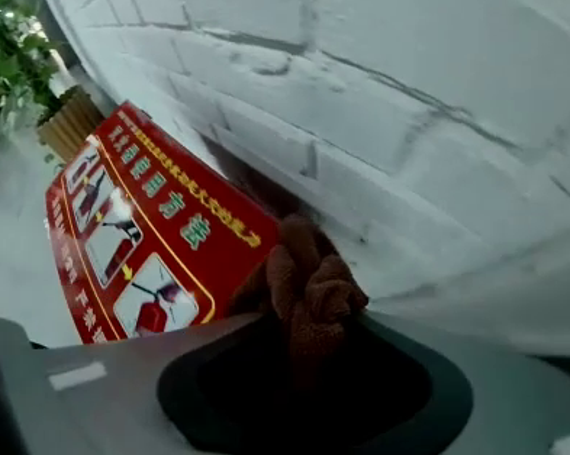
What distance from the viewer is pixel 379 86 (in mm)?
81

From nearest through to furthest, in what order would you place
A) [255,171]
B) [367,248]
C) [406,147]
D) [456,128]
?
[456,128] → [406,147] → [367,248] → [255,171]

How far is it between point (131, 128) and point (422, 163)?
295 millimetres

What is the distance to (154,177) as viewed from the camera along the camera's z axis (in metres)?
0.18

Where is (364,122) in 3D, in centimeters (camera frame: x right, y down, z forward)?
(4.2, -5.7, 10.4)

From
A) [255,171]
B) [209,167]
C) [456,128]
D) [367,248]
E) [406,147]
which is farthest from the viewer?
[255,171]

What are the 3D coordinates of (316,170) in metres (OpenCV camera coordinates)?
(0.026, -0.048, 0.178)

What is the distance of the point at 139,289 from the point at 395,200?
18.8 cm

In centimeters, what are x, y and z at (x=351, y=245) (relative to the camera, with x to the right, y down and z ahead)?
(7.9, 2.2, 25.2)

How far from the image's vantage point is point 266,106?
0.15 meters

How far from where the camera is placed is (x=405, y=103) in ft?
0.26

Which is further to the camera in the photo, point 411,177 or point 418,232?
point 418,232

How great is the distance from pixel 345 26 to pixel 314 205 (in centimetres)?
17.9

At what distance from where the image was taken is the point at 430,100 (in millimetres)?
69

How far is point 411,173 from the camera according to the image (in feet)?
0.35

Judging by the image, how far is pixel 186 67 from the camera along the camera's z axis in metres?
0.19

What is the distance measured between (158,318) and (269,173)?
18.7cm

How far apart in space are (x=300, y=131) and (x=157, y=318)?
0.16m

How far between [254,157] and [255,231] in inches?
5.57

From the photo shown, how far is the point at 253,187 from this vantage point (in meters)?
0.36

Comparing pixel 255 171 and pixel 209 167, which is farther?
pixel 255 171

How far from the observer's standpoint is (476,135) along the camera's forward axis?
0.06 m

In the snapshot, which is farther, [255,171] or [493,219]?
[255,171]
